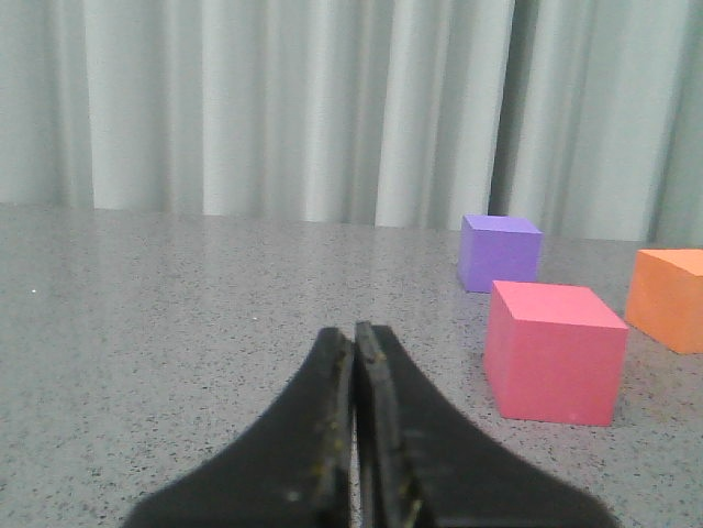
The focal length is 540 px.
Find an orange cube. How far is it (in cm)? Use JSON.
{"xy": [668, 298], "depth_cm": 40.3}
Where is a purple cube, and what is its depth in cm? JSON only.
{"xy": [501, 251], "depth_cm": 48.0}
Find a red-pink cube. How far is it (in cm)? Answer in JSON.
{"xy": [554, 352], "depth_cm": 29.1}
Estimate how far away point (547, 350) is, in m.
0.291
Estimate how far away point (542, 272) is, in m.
0.558
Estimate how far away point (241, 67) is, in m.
0.684
